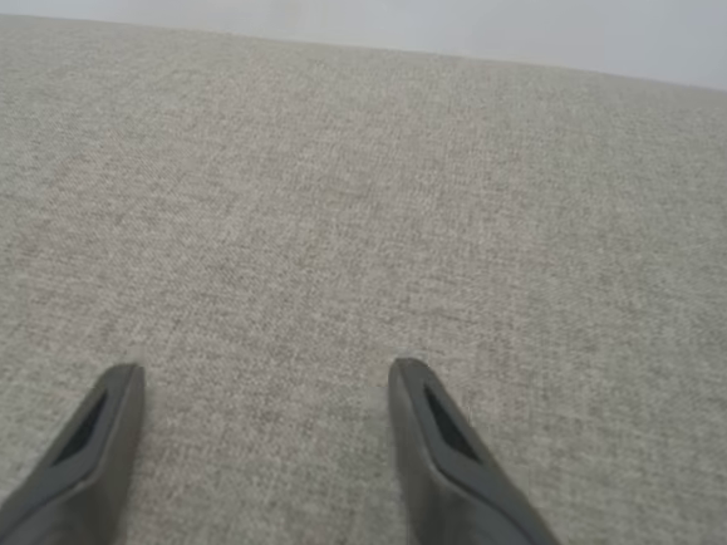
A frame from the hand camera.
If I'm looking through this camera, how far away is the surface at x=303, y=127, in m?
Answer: Around 0.192 m.
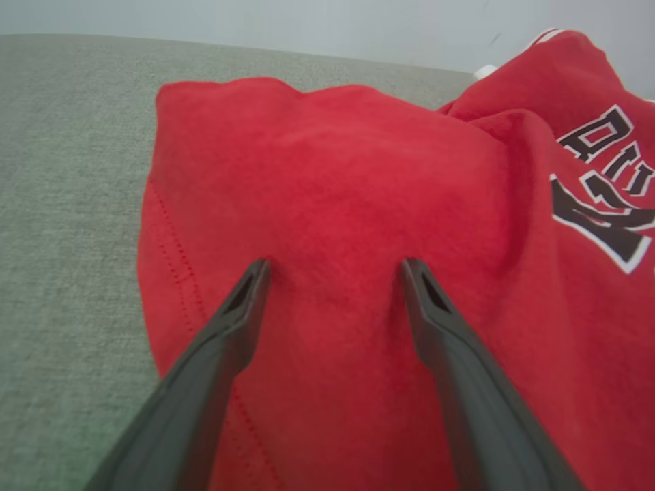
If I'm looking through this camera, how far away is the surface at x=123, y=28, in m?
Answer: Around 0.398 m.
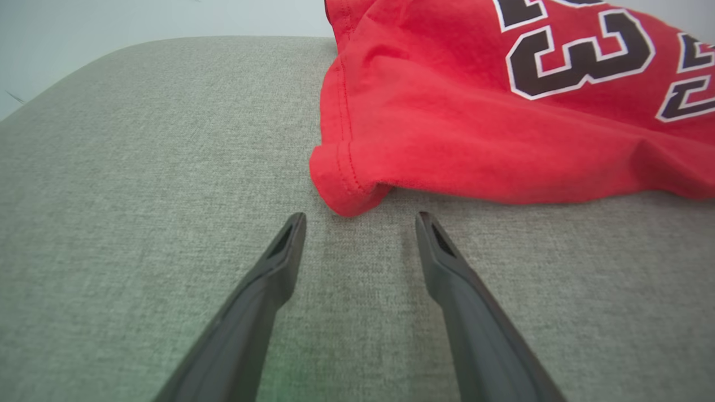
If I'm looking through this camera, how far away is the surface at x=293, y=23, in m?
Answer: Around 0.434 m.
